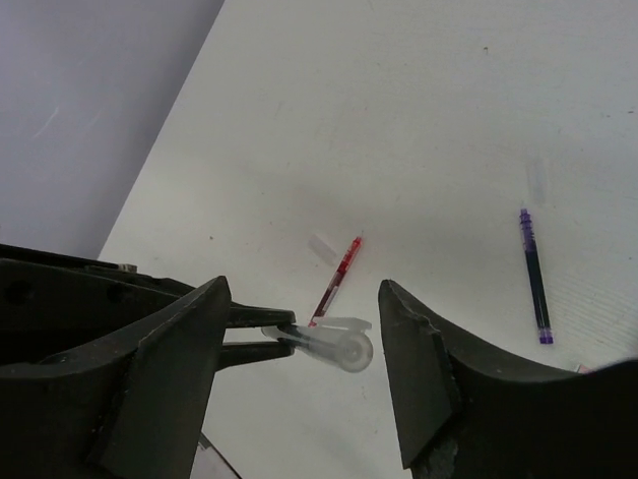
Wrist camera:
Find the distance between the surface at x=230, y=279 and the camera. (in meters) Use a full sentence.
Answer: The surface at x=230, y=279 is at a depth of 0.523 metres.
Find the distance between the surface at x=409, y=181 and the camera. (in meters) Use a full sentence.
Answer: The surface at x=409, y=181 is at a depth of 0.422 metres.
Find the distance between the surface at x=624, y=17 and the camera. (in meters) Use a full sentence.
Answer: The surface at x=624, y=17 is at a depth of 0.353 metres.
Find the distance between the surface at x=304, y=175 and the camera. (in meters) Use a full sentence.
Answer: The surface at x=304, y=175 is at a depth of 0.503 metres.
